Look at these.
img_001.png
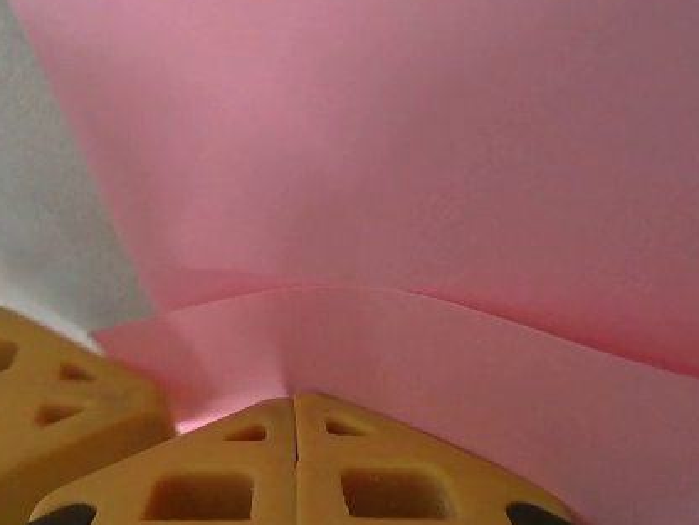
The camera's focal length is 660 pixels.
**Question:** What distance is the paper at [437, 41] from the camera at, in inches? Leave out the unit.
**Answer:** 2.1

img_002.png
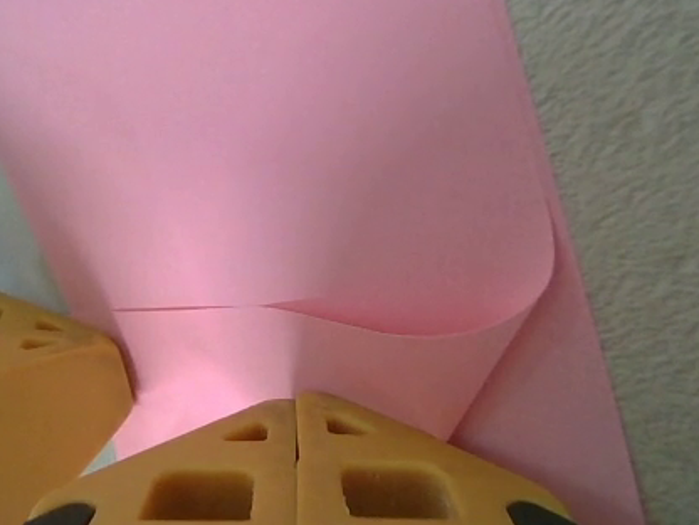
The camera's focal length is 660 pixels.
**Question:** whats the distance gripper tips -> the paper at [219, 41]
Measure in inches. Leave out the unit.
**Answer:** 2.2

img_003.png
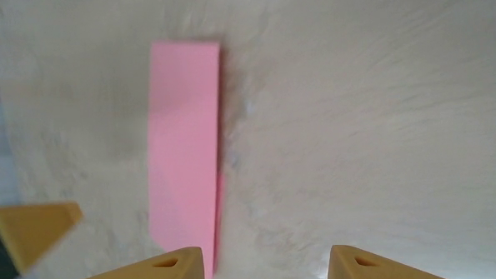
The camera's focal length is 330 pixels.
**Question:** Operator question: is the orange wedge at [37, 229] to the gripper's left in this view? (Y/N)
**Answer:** Y

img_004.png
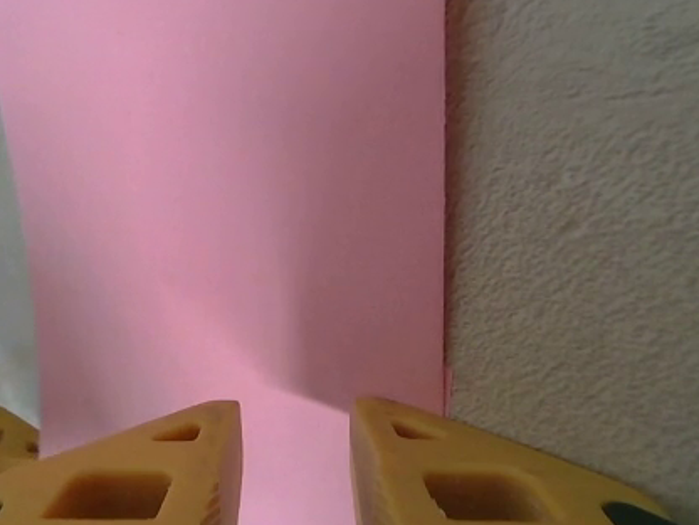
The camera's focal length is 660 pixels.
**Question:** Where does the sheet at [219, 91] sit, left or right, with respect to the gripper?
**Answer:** left

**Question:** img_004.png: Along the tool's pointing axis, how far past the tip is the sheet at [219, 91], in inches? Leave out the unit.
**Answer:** 0.7

